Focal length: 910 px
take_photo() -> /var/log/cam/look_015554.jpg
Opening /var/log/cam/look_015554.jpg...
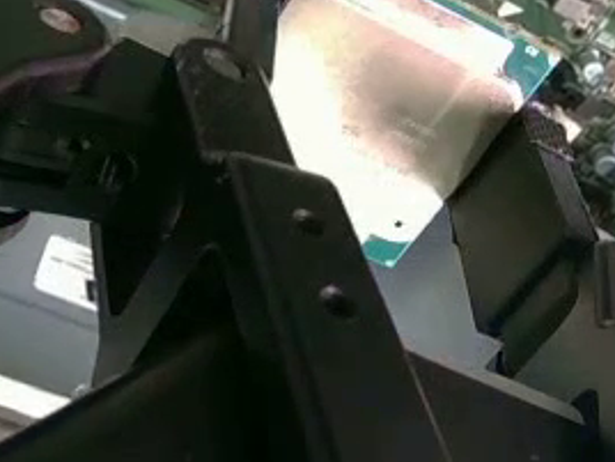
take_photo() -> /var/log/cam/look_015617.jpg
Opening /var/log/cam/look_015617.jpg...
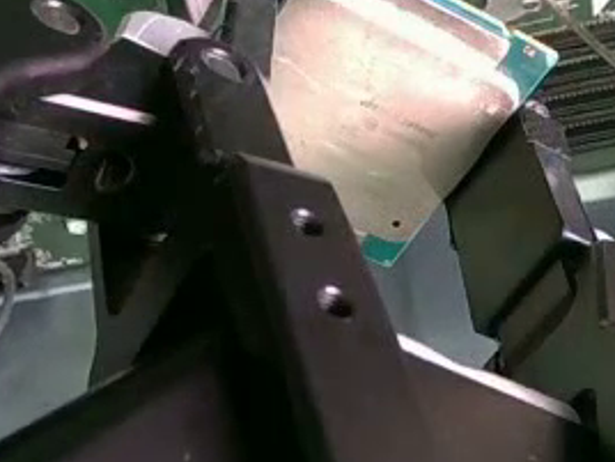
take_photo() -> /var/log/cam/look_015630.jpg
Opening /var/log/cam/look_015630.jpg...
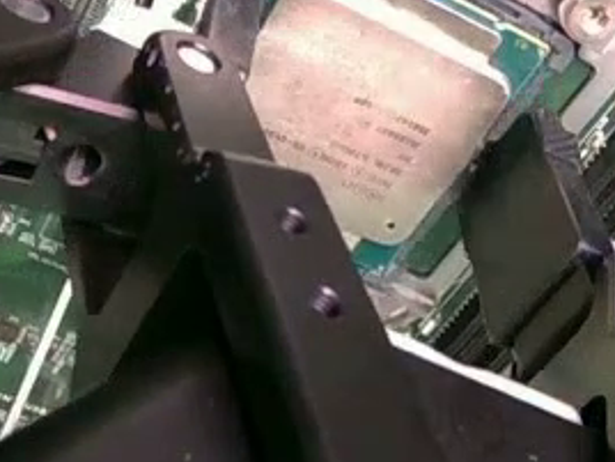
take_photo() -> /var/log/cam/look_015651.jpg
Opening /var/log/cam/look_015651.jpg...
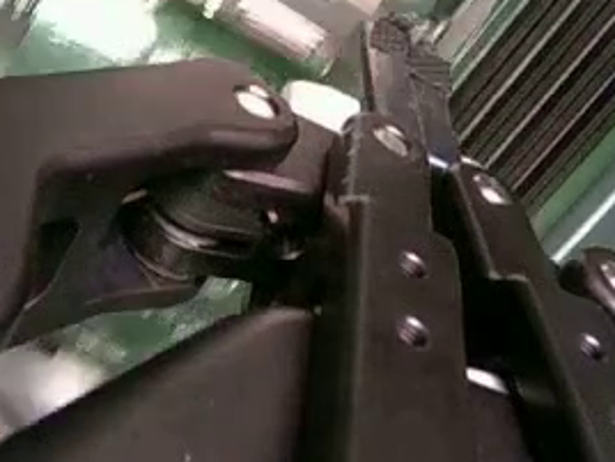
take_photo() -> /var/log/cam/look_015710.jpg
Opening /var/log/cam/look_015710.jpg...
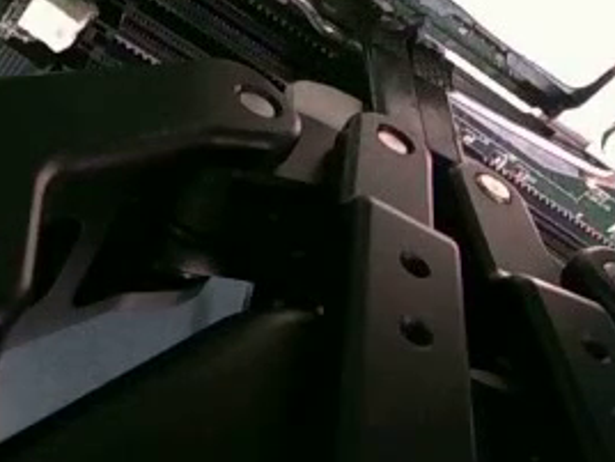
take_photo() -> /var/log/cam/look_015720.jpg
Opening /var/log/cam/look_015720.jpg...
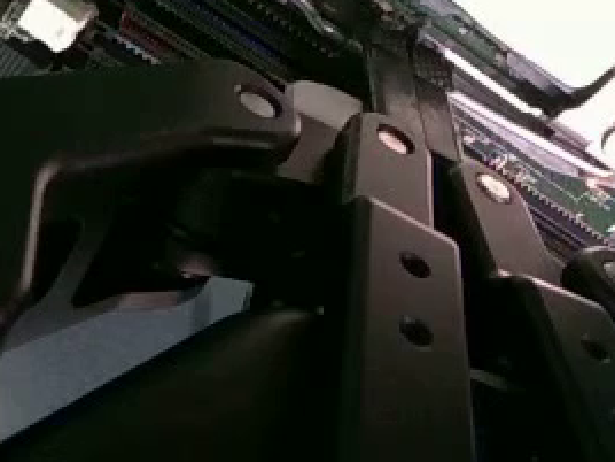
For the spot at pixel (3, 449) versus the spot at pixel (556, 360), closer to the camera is the spot at pixel (3, 449).
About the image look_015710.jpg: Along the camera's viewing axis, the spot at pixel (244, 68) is 4.7 inches out.
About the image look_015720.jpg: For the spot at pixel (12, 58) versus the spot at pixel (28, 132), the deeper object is the spot at pixel (12, 58).
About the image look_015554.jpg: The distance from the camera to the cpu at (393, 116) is 5.9 inches.
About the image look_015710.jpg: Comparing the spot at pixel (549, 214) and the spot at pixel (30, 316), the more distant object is the spot at pixel (549, 214).
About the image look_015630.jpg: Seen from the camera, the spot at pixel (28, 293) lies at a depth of 7.1 inches.
